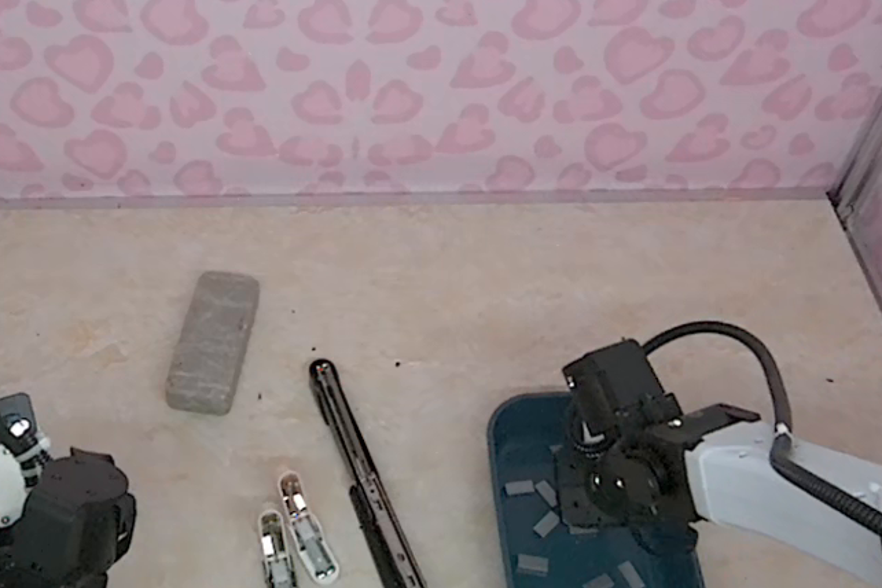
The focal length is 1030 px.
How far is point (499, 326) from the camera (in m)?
1.12
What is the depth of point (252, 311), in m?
1.11
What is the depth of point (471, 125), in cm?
119.3
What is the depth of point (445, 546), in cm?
95.1
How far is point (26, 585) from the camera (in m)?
0.64
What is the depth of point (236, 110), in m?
1.18
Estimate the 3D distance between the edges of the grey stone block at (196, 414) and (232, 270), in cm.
17.5
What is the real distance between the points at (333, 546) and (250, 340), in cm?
25.2
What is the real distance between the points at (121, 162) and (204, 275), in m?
0.20
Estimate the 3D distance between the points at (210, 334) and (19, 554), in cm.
45.2
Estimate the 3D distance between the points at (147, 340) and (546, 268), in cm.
45.8
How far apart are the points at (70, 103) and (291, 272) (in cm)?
31.5
